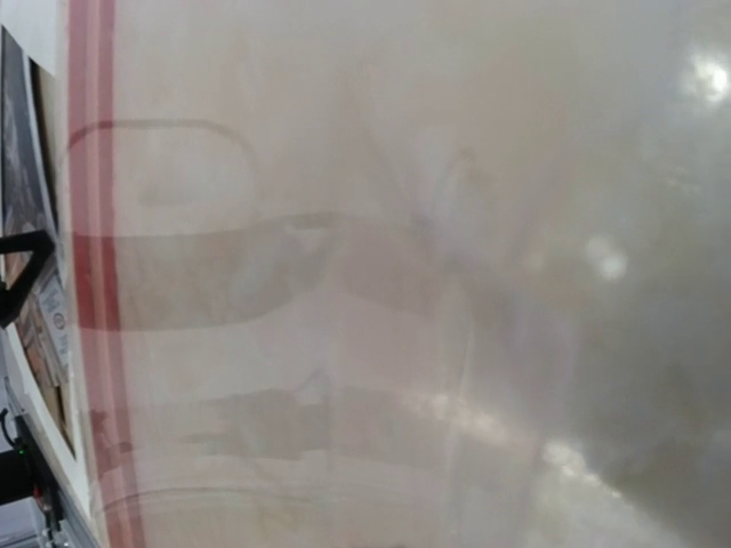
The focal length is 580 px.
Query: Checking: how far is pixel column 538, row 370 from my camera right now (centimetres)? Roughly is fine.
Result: That's 11 cm.
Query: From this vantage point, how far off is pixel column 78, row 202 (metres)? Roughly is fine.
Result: It's roughly 0.27 m from the lens.
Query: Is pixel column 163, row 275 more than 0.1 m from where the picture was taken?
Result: yes
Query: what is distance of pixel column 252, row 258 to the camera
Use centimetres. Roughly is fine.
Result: Estimated at 18 cm.
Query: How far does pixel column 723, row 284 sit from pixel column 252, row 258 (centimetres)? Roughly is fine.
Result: My estimate is 13 cm.
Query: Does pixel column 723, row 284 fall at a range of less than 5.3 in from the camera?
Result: yes
